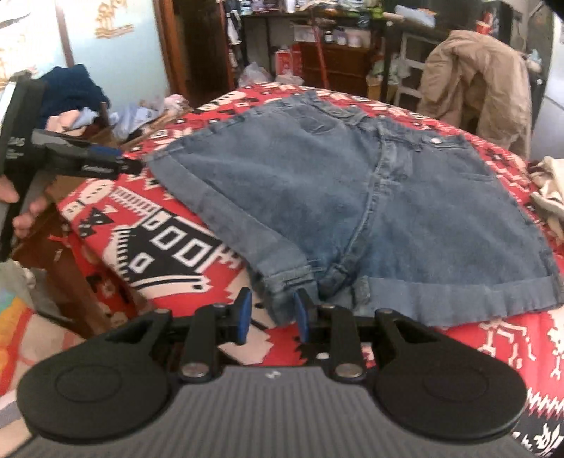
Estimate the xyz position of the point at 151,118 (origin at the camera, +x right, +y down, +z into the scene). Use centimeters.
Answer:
(-67.0, -62.2, 124.8)

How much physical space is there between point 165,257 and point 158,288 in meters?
0.033

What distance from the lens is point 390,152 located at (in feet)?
0.995

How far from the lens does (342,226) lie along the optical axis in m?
0.224

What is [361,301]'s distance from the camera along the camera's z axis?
0.521 ft

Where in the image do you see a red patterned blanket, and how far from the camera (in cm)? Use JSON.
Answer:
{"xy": [169, 243], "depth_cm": 23.6}

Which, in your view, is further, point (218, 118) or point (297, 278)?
point (218, 118)

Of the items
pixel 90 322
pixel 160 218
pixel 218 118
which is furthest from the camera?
pixel 90 322

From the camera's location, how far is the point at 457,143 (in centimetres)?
34.1

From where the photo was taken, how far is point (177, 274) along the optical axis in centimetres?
21.0

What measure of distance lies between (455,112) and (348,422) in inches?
48.33

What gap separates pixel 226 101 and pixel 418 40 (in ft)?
5.237

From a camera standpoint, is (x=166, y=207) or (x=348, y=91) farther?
(x=348, y=91)

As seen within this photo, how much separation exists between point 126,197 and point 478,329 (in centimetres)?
39.7

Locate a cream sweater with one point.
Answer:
(550,190)

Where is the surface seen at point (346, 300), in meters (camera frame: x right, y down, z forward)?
(0.053, 0.049, 0.174)

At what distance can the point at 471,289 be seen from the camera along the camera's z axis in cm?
17.0

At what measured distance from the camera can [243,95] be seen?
524 mm

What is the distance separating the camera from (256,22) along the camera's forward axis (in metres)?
1.802
